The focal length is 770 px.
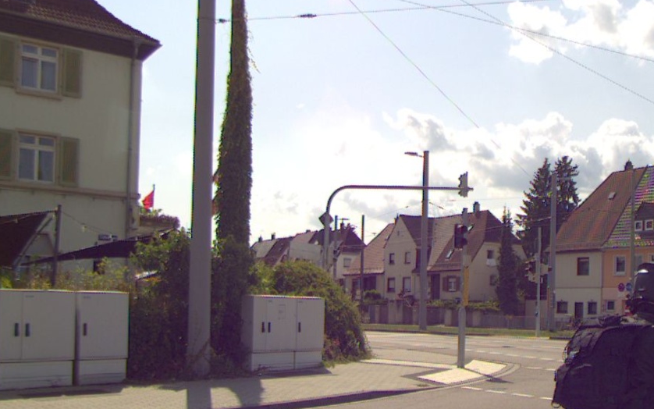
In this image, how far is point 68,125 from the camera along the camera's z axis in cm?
2807

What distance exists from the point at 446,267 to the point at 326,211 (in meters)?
49.7

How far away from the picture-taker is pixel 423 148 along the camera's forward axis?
127 ft

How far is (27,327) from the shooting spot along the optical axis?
486 inches

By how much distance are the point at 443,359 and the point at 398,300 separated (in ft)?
189

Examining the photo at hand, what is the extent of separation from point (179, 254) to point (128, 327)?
1.57 m

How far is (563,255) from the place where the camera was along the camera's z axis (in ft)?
201

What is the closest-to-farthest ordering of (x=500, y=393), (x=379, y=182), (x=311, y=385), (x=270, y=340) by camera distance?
1. (x=500, y=393)
2. (x=311, y=385)
3. (x=270, y=340)
4. (x=379, y=182)

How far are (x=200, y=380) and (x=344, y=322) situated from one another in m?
6.27

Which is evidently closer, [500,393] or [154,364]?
[500,393]

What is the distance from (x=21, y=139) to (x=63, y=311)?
1646cm

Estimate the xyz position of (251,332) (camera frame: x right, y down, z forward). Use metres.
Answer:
(-1.46, 2.42, 15.08)

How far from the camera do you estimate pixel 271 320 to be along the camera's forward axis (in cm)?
1541

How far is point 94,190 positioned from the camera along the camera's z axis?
28.3m

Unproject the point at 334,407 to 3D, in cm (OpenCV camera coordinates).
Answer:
(10, 262, 1011)

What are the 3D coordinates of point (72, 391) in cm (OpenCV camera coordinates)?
(-375, 266, 1151)

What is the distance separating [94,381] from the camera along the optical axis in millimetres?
12781

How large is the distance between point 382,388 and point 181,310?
14.1 ft

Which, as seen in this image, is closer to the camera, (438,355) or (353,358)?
(353,358)

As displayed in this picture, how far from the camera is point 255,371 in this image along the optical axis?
1410 cm

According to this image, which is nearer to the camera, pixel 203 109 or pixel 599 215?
pixel 203 109

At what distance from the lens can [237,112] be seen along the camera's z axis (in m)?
17.1

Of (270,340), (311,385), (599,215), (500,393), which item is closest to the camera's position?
(500,393)
